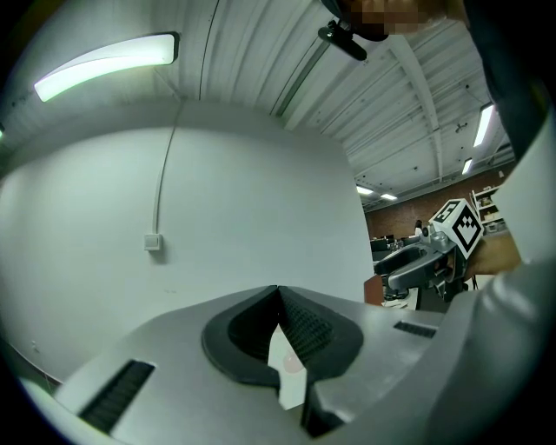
the camera and the spot at (379, 213) less than 9000 millimetres apart? (Y/N)
Y
the camera and the spot at (283, 131) less than 610 millimetres apart? (Y/N)
N
the camera and the spot at (321, 225) less than 500 millimetres apart? (Y/N)
N
the camera and the spot at (171, 247) less than 300 millimetres apart? (Y/N)
N
the camera and the spot at (241, 141) less than 400 millimetres apart? (Y/N)
N
the camera and the spot at (314, 152) less than 800 millimetres apart? (Y/N)
N
In this picture, how far from the camera is the spot at (301, 264)?
908 millimetres
How far does the spot at (301, 264) sit from the spot at (379, 213)?
5549 millimetres
